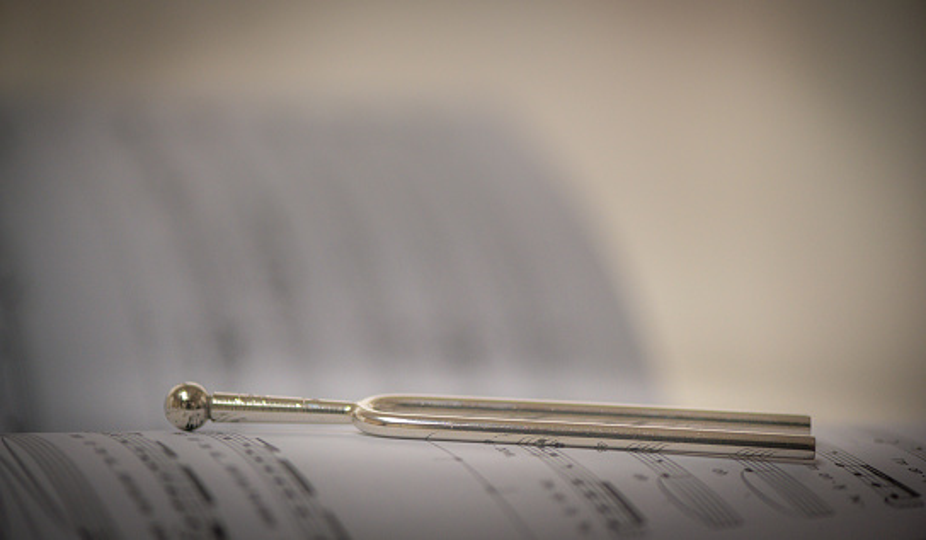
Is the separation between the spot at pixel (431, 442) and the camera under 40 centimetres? Yes
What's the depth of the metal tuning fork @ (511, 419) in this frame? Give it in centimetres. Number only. 18.5
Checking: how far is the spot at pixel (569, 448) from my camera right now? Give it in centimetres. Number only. 18.2
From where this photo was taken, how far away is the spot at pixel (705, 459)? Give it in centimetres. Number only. 17.9
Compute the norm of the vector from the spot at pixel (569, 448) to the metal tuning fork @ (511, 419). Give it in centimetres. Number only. 1.2
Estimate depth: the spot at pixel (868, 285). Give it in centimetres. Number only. 24.4
